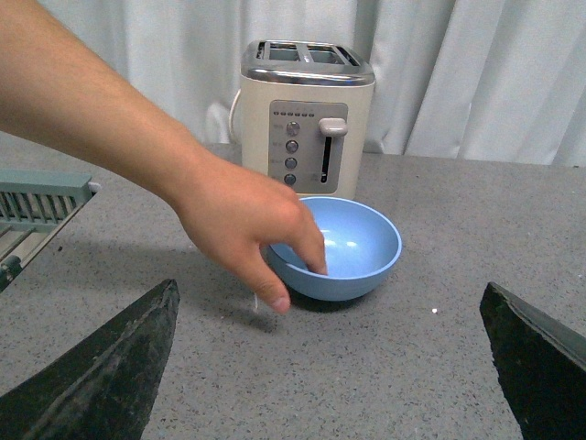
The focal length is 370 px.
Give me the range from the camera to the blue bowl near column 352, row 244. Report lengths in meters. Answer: Approx. 0.423 m
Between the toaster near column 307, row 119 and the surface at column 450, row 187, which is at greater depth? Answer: The surface at column 450, row 187
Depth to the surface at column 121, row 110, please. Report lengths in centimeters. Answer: Approx. 21.5 cm
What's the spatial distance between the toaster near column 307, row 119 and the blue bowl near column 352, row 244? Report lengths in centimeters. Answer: Approx. 15.0 cm
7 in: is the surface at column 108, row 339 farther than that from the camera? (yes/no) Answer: No
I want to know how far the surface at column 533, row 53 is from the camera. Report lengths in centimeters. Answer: Approx. 59.1 cm
